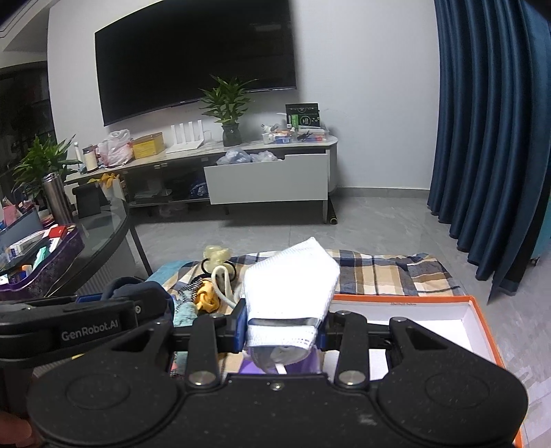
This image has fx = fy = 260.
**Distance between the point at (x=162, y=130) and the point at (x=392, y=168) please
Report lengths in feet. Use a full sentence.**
Between the point at (x=162, y=130) and the point at (x=392, y=168), the distance is 5.2 feet.

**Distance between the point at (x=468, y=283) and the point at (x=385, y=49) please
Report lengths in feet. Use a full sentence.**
Between the point at (x=468, y=283) and the point at (x=385, y=49), the distance is 4.5 feet.

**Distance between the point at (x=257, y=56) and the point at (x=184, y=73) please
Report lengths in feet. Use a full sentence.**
Between the point at (x=257, y=56) and the point at (x=184, y=73), the distance is 1.5 feet.

